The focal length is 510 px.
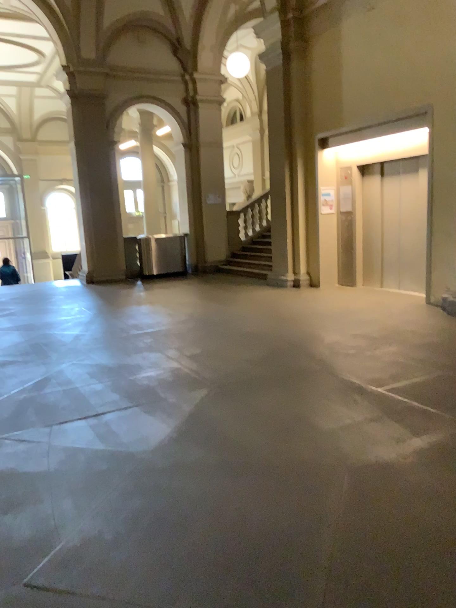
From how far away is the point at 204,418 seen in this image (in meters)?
3.51

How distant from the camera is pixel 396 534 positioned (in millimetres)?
2156

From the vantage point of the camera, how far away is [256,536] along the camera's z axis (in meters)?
2.18

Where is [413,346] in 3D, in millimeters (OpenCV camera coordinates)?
(1809, 437, 4965)

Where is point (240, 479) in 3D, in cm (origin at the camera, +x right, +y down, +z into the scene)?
(6, 94, 267)

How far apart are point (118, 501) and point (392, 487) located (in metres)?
1.36

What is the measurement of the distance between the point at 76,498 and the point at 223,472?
77 centimetres

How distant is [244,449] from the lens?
3.02m

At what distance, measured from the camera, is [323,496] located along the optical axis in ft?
8.11

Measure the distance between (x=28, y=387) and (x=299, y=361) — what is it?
2.41m

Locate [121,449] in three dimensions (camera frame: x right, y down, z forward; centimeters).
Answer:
(-66, 90, 310)

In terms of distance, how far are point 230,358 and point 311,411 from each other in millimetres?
1492

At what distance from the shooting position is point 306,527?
2.23 metres

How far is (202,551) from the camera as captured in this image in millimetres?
2104

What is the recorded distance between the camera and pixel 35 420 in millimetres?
3607

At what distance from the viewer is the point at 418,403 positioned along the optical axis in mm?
3568

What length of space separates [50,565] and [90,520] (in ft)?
1.02
